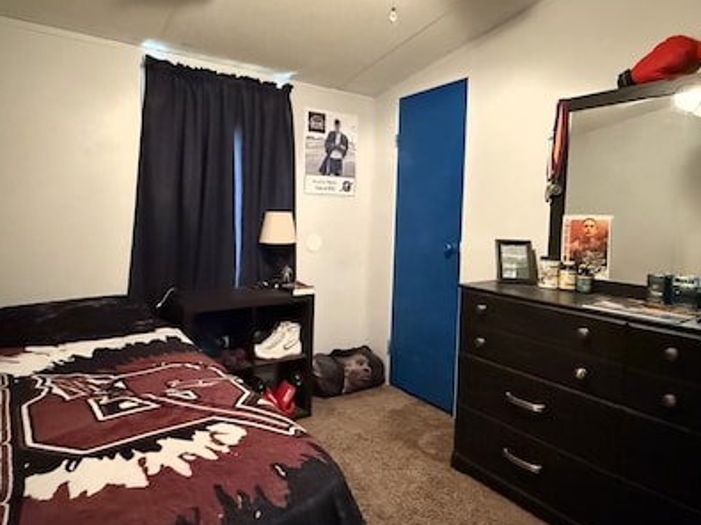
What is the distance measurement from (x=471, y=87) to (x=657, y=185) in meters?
1.21

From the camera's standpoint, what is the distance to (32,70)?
7.18ft

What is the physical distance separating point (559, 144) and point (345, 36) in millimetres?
1342

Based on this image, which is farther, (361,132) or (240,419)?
(361,132)

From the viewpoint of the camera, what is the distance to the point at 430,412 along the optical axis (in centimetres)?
289

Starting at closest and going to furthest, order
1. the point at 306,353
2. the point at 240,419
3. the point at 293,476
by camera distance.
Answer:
the point at 293,476, the point at 240,419, the point at 306,353

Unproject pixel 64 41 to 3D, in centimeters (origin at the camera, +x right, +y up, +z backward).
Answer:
(-158, 123, -225)

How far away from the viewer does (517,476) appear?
1.97 m

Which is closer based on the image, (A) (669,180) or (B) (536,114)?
(A) (669,180)

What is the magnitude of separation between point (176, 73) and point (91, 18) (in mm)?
500

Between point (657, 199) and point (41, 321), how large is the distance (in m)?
2.86

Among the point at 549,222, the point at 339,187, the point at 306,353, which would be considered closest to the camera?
the point at 549,222

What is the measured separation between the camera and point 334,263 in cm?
334

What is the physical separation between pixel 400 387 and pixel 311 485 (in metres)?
2.31

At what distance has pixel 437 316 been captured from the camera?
2.92m

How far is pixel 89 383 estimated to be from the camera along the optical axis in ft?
4.80

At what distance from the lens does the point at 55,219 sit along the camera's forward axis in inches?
91.9

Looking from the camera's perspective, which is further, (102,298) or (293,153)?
(293,153)

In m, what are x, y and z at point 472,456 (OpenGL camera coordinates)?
(0.59, -0.94, -2.15)

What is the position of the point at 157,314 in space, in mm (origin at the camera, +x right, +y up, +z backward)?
(-1156, -300, -2543)

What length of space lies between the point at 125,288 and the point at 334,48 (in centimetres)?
194

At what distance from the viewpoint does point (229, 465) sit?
103cm

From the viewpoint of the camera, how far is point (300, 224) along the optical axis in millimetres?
3146
